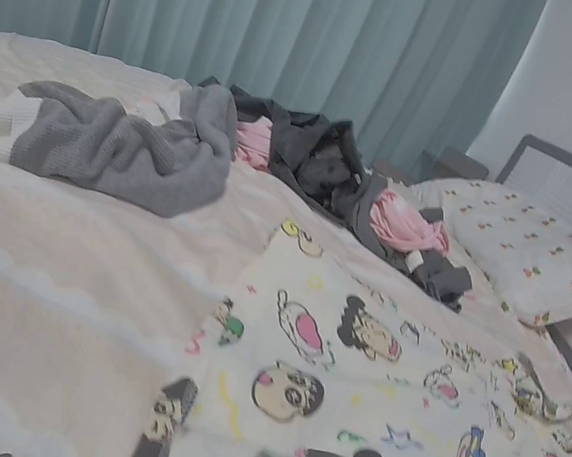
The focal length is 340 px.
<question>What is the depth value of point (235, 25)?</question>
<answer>1.30m.</answer>
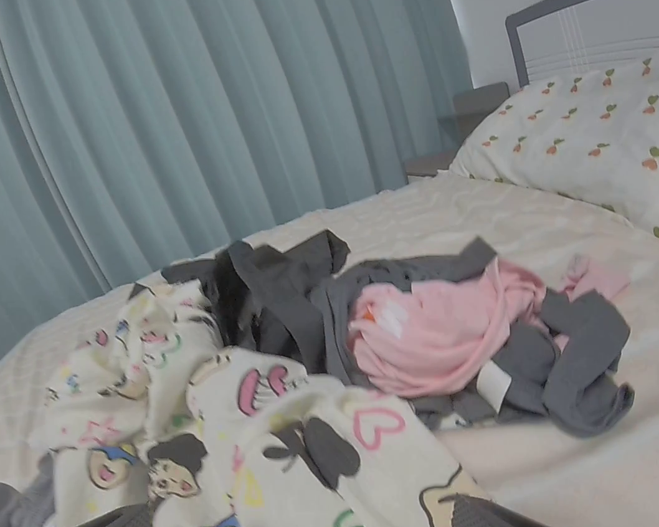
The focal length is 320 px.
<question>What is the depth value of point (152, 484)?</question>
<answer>0.14m.</answer>
